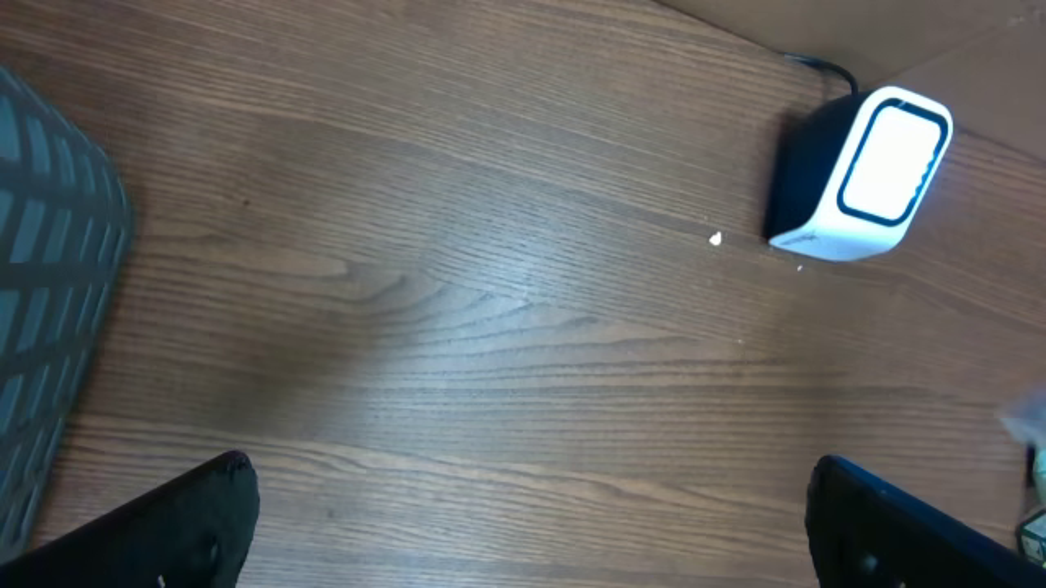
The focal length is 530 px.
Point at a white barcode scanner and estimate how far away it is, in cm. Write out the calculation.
Pixel: (858, 160)
Endpoints: (787, 141), (919, 205)
Size in pixels = sqrt((919 - 787)**2 + (205 - 141)**2) = 147 px
Physical size ~ 11.1 cm
Depth = focal length * physical size / size in pixels = 530 * 11.1 / 147 = 40.0 cm
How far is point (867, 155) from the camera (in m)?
0.38
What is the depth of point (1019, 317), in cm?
54.3
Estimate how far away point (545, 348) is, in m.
0.40
